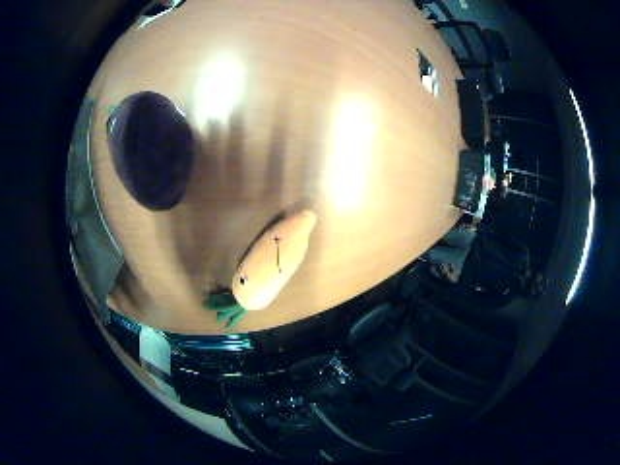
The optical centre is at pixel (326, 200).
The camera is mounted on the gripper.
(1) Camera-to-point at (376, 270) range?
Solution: Around 343 millimetres
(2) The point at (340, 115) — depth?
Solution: Around 203 millimetres
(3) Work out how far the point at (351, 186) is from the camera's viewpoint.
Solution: Around 242 millimetres
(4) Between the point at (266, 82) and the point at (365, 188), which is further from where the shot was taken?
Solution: The point at (365, 188)
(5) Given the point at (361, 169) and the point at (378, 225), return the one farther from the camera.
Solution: The point at (378, 225)
